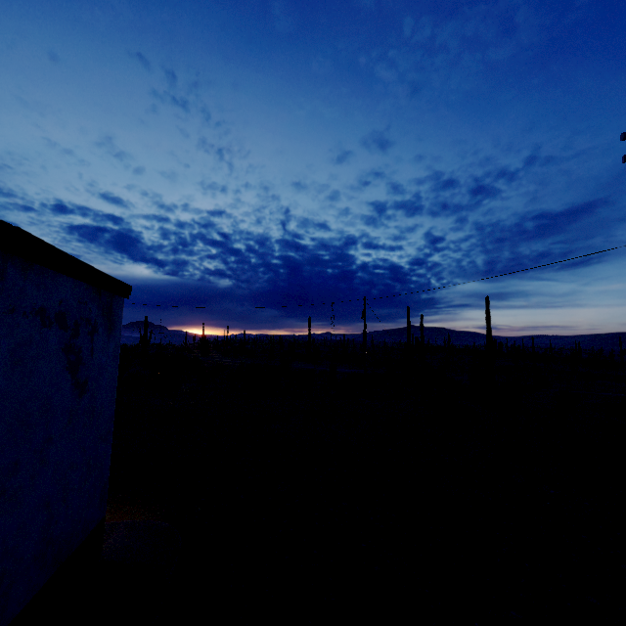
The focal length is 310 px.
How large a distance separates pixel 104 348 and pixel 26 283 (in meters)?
2.16

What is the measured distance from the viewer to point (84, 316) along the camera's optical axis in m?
4.76

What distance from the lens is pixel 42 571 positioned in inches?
157

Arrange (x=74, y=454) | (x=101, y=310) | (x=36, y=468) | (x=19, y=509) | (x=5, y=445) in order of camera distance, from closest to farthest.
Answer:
(x=5, y=445)
(x=19, y=509)
(x=36, y=468)
(x=74, y=454)
(x=101, y=310)

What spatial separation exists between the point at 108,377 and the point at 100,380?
290 millimetres

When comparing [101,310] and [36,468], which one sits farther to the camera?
[101,310]

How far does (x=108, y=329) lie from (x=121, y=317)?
0.60 metres

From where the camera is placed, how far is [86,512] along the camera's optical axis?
504 centimetres

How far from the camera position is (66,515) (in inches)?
176

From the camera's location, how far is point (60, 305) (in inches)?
163

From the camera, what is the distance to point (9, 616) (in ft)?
11.4

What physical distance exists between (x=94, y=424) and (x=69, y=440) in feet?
2.31

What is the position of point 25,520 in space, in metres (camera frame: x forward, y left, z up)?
(3.66, 3.36, -2.43)

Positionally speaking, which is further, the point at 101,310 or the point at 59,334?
the point at 101,310

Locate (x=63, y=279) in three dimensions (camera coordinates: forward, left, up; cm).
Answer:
(419, 335, 45)

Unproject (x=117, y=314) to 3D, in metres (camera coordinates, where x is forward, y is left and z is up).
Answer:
(5.92, 3.69, -0.03)

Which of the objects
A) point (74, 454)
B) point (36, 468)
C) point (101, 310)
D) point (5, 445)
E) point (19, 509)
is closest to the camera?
point (5, 445)

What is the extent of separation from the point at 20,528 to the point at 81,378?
1.89 m

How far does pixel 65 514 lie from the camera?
445cm

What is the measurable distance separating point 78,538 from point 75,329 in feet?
10.7

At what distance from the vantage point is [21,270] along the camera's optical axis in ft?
11.3

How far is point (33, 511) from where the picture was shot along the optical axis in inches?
149

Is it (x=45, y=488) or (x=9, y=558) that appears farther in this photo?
(x=45, y=488)
